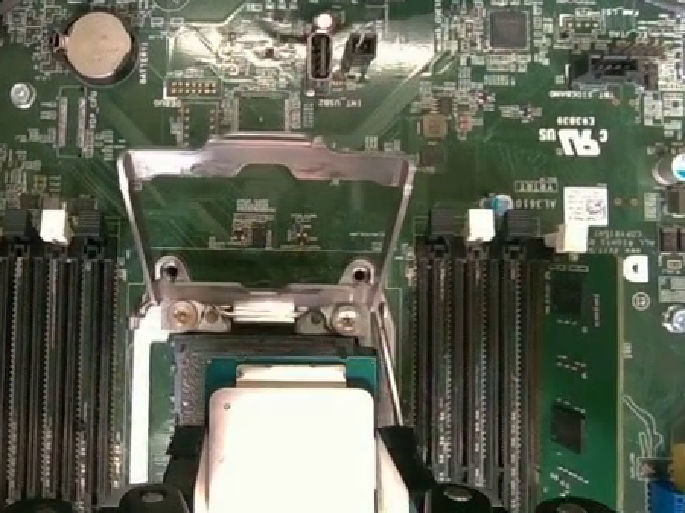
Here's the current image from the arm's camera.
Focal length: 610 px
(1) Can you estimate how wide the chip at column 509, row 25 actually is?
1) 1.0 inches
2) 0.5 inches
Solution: 2) 0.5 inches
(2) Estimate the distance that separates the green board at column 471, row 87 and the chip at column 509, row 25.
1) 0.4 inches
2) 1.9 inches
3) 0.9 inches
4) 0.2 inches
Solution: 3) 0.9 inches
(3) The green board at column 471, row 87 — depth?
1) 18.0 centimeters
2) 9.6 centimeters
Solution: 1) 18.0 centimeters
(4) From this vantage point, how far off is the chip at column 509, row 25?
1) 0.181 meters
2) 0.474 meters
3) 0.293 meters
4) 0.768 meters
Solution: 1) 0.181 meters
